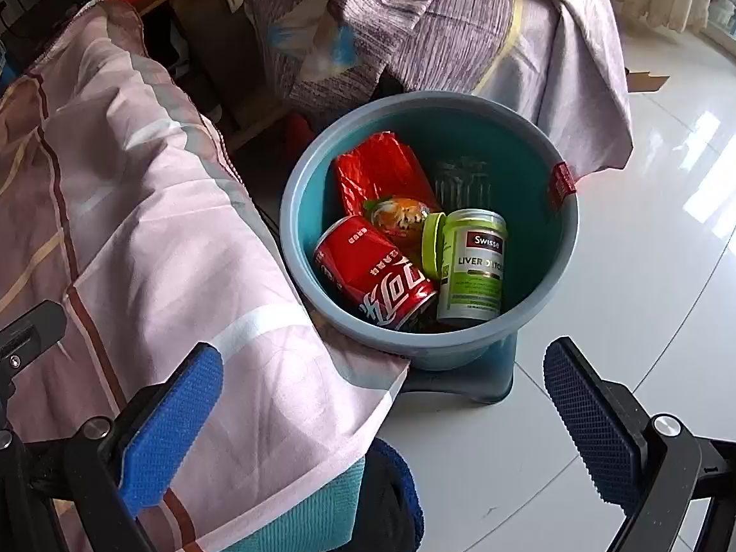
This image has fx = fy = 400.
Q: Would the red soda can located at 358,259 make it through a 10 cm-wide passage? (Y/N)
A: Y.
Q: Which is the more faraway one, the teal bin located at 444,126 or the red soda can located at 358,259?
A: In this photo, of the teal bin located at 444,126 and the red soda can located at 358,259, the more distant one is the teal bin.
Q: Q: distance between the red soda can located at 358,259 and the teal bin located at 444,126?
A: In the real scene, the red soda can located at 358,259 and the teal bin located at 444,126 are separated by 15.3 cm, point to point.
